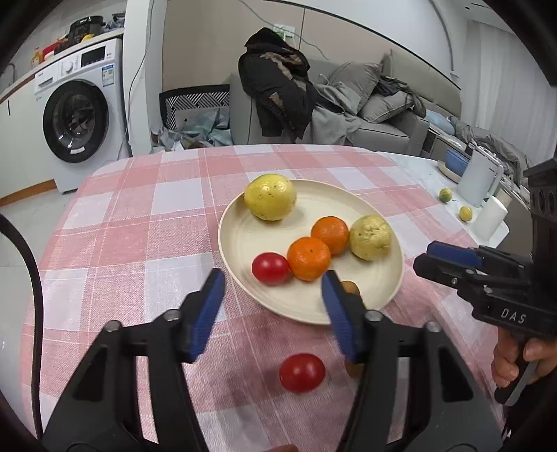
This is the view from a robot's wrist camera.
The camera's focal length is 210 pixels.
Input: What width must the gripper clear to close on the yellow fruit located at <269, 196>?
[a] 3.4 cm
[b] 7.9 cm
[c] 5.2 cm
Output: [c]
Input: What distance is the red tomato located at <302, 372> from the camera at?
[a] 16.9 cm
[b] 4.5 cm
[c] 7.0 cm
[d] 10.9 cm
Output: [d]
Input: depth of the cream plate located at <244, 236>
[a] 35.9 cm
[b] 8.7 cm
[c] 13.9 cm
[d] 22.3 cm
Output: [d]
